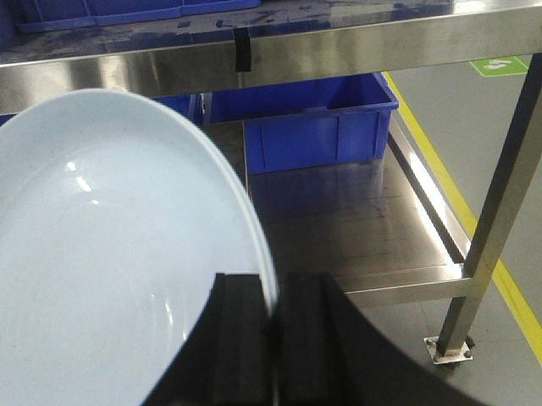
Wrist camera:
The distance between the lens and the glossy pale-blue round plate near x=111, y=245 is 19 centimetres.
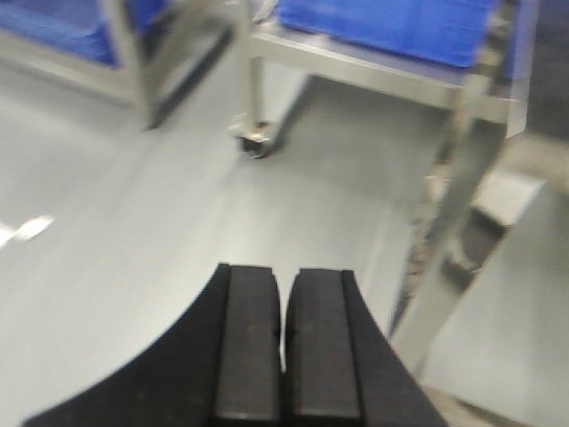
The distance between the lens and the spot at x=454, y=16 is 94 centimetres.
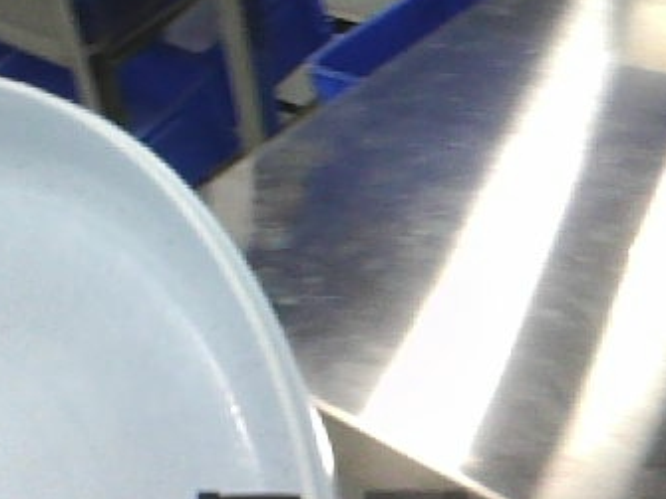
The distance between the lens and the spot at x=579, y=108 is 65 centimetres.
